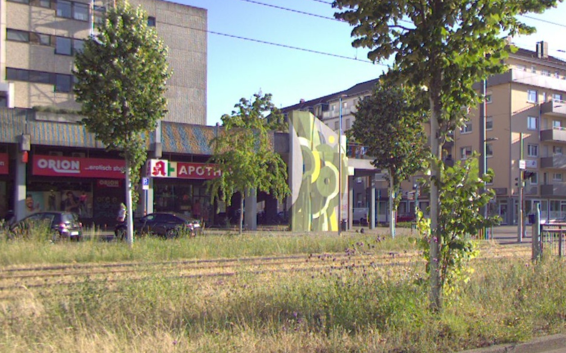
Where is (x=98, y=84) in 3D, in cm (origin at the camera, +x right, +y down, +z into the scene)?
(-509, -245, 1709)

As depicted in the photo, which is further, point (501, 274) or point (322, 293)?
point (501, 274)

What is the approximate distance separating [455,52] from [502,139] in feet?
182

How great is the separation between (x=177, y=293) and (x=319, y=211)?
35502 mm

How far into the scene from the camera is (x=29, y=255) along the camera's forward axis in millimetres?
14260

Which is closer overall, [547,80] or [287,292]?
[287,292]

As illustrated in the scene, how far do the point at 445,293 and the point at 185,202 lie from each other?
39085 millimetres

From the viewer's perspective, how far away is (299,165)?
42.2m

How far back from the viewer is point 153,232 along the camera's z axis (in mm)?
18588

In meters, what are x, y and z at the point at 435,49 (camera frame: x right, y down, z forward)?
(1.71, -1.36, 6.50)

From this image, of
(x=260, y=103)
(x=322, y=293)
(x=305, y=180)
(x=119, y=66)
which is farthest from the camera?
(x=260, y=103)

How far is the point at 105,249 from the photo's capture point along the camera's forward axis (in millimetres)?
15551

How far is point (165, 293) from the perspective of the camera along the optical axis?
777 centimetres

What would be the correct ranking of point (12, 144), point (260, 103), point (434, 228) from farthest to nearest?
point (260, 103) → point (12, 144) → point (434, 228)

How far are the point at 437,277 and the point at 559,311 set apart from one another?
1.55 meters

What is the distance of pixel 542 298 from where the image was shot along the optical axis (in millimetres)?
7322

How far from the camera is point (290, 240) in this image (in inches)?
754

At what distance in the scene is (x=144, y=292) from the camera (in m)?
7.21

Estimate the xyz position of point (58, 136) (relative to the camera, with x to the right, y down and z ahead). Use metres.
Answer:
(-12.38, -2.12, 34.15)

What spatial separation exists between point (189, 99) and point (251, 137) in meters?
26.8

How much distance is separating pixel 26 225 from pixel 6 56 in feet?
109

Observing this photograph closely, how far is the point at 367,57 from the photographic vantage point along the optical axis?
7.65m

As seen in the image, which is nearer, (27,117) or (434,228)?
(434,228)
